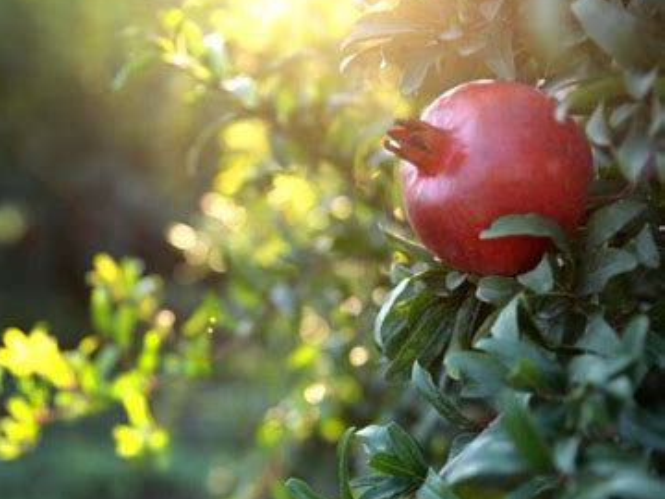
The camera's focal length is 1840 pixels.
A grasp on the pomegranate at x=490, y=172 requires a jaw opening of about 0.090 m.
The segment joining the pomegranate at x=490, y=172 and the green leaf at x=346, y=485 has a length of 0.169 m.
